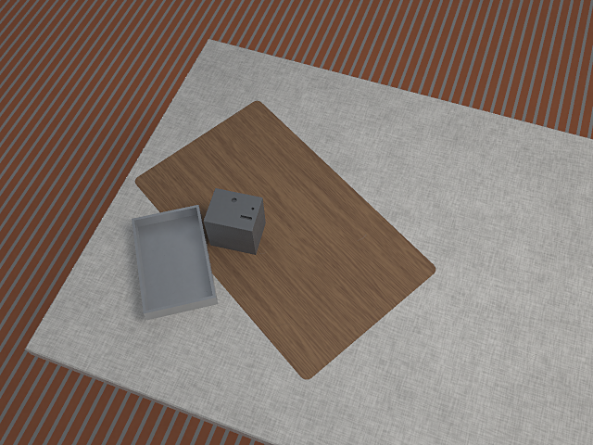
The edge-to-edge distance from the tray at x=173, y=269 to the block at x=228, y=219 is 0.2 inches.
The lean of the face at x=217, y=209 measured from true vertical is 90°.
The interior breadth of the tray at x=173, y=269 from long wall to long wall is 3.8 inches.
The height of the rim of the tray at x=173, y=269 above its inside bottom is 0.8 inches.
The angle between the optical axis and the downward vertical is 29°.
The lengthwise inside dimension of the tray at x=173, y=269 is 6.0 inches.
